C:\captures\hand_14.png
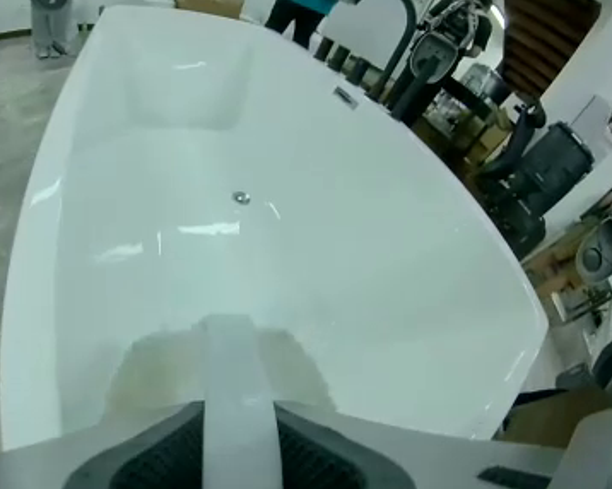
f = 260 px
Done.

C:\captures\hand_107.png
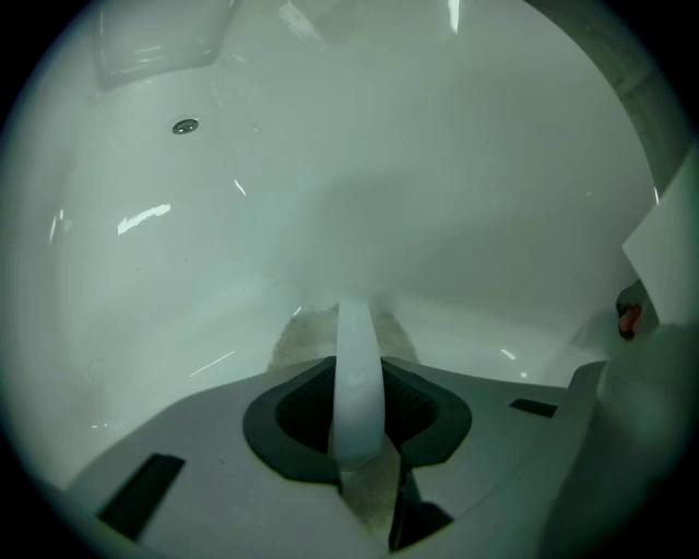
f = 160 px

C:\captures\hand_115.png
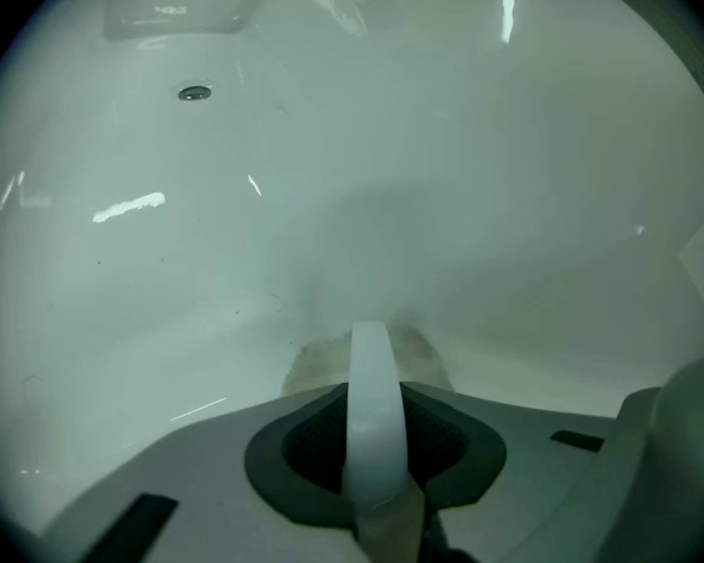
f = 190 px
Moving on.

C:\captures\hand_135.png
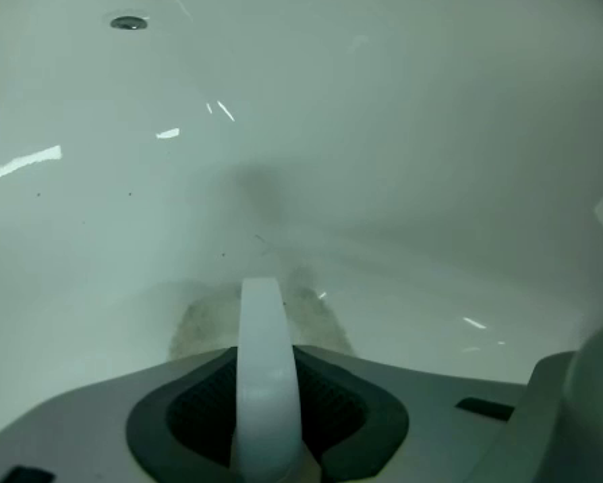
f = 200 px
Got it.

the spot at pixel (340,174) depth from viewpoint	21.4 cm
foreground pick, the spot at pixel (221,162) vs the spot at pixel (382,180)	the spot at pixel (221,162)
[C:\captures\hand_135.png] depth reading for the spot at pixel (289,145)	21.1 cm
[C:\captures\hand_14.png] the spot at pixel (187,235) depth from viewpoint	65.3 cm
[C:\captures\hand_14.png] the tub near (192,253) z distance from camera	62.4 cm
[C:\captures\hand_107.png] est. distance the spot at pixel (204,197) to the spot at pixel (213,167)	7.4 cm
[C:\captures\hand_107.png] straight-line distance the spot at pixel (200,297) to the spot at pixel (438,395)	28.8 cm
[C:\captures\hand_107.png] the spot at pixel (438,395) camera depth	5.5 cm
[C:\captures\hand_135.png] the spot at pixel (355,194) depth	21.8 cm
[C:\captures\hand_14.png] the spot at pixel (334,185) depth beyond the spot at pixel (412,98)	15.3 cm
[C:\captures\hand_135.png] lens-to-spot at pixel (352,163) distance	21.6 cm
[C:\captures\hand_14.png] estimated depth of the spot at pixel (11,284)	7.4 cm
